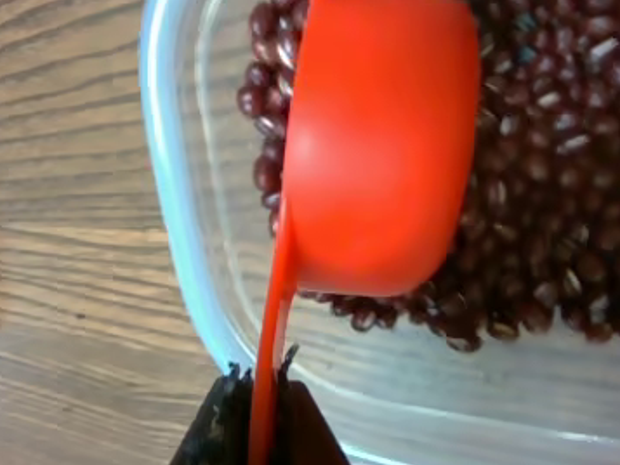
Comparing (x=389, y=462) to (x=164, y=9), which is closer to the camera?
(x=164, y=9)

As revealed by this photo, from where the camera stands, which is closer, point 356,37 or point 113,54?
point 356,37

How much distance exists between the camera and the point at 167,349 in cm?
23.1

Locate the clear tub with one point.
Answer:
(179,240)

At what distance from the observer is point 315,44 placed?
3.42 inches

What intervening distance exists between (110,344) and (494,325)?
172 mm

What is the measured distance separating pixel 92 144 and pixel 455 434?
0.543 feet

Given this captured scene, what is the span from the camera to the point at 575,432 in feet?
0.587

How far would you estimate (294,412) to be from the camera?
8.0cm

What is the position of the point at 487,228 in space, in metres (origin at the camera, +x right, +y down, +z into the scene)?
(0.041, -0.001, 0.133)

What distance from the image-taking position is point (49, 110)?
210mm

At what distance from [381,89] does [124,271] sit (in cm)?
16.8

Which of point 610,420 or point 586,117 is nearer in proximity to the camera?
point 586,117

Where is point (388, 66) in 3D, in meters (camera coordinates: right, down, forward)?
(0.012, -0.025, 0.086)

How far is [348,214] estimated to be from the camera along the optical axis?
3.47 inches

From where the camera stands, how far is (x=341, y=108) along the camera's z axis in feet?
0.276

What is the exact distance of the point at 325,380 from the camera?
0.677 ft

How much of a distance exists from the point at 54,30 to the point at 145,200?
0.230 feet

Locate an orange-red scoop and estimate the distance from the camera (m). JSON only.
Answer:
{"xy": [375, 136], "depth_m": 0.085}
